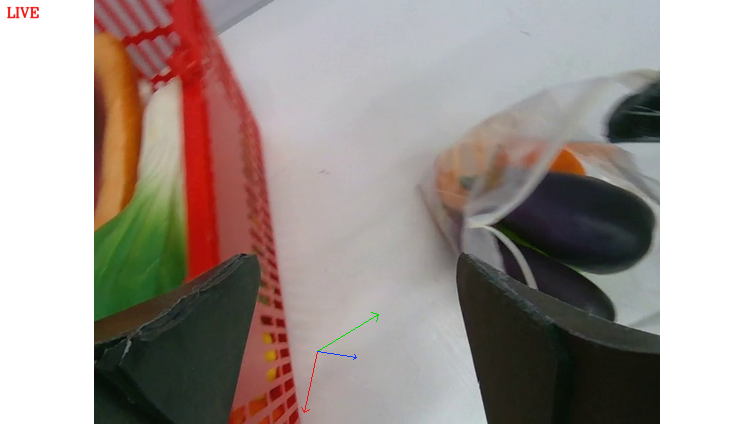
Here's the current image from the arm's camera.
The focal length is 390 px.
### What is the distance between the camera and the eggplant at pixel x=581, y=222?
~28.7 cm

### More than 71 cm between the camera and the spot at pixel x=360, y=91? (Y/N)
N

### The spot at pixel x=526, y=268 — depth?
~29.2 cm

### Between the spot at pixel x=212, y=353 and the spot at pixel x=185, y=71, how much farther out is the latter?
~13.2 cm

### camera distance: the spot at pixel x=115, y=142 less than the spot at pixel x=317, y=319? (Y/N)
Y

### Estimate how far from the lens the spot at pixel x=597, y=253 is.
~28.8 cm

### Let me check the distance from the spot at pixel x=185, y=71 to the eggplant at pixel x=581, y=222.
~29.1 cm

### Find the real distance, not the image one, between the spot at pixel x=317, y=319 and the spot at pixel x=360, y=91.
~28.2 cm

